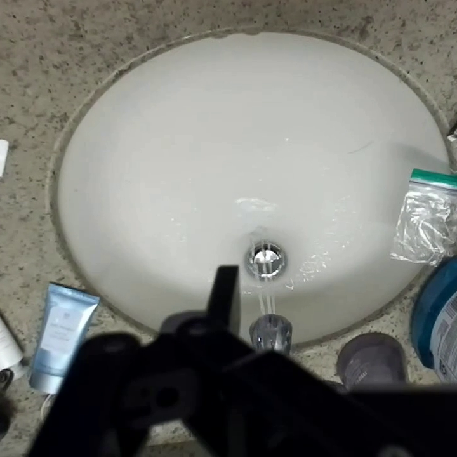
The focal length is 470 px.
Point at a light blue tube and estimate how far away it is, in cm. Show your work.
Location: (70, 305)
Opposite edges: (41, 391), (75, 289)
Size in pixels = √((75 - 41)² + (391 - 289)²) = 108 px
Actual size ≈ 11.8 cm
Depth = focal length · actual size / size in pixels = 470 · 11.8 / 108 = 51.4 cm
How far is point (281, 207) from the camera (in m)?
0.495
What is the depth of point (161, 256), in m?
0.506
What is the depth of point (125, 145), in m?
0.469
